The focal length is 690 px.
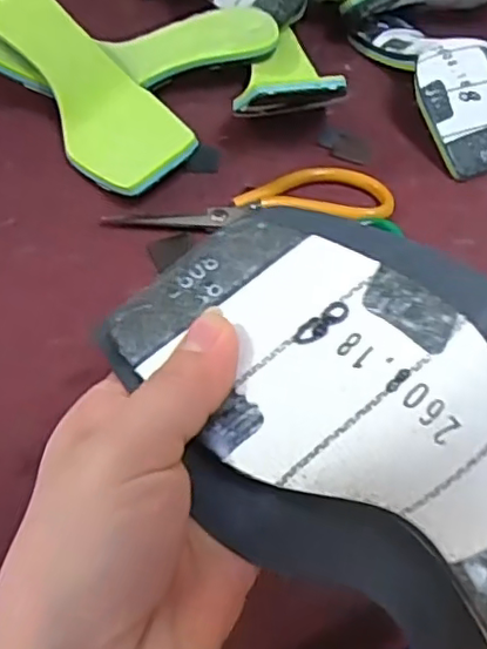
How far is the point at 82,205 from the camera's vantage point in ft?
1.616

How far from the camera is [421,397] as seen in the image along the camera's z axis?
0.196m

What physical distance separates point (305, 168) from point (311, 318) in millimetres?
310

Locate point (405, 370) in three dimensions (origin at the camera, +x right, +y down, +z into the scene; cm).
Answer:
(4.7, 1.3, 19.9)

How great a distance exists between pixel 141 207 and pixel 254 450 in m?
0.316

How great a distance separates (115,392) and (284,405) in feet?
0.176

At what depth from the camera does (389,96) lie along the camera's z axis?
0.577 meters

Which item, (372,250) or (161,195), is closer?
(372,250)

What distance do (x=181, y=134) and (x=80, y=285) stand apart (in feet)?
0.441

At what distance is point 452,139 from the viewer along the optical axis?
0.510 metres

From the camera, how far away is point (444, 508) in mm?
198

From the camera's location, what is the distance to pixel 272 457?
19.7 cm

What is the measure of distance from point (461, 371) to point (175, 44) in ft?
1.444

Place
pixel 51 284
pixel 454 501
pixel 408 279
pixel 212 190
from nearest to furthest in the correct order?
pixel 454 501
pixel 408 279
pixel 51 284
pixel 212 190

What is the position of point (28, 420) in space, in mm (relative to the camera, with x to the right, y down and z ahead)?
(-117, 53, 386)

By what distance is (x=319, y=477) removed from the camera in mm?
192

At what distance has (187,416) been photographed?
197 mm

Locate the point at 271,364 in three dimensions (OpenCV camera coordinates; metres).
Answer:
(0.009, 0.012, 0.212)

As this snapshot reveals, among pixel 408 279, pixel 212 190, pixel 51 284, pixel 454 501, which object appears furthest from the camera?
pixel 212 190

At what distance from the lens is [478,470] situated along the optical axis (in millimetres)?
199

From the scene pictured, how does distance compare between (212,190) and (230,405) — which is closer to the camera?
(230,405)

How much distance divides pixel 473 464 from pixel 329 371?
51 mm

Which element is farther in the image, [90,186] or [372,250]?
[90,186]
